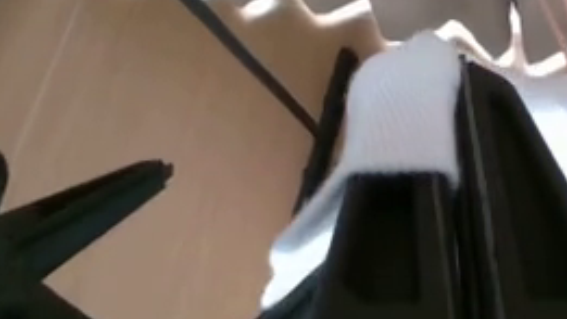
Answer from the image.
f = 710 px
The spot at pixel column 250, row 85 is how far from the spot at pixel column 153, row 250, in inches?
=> About 16.0 in apart.
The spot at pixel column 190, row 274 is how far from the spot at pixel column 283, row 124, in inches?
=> About 14.3 in apart.
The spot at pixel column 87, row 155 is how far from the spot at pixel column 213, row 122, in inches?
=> About 12.1 in apart.
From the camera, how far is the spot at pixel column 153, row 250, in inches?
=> I'd estimate 61.5 in.
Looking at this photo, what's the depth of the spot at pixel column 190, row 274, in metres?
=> Estimated at 1.517 m.
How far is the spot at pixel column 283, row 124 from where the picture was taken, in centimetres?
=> It's 154.7 cm away.
